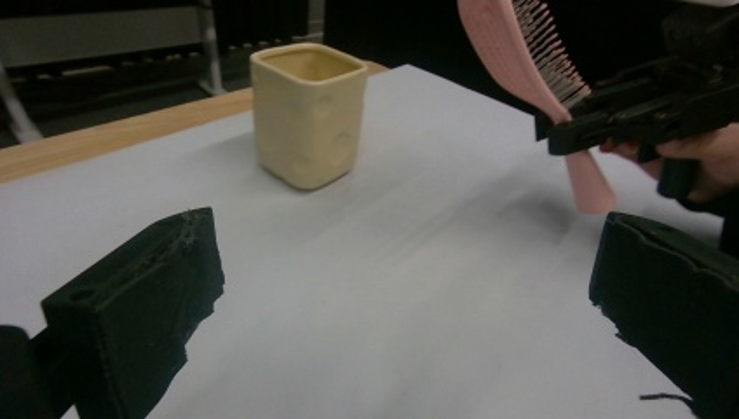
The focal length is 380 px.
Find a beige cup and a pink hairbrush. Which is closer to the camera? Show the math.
Beige cup: at (304, 154), depth ≈ 33.0 cm
Pink hairbrush: at (509, 25), depth ≈ 22.7 cm
Depths: 22.7 < 33.0
Closer to the camera: pink hairbrush
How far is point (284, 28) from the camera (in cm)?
241.8
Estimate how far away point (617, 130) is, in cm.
26.3
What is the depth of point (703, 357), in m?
0.066
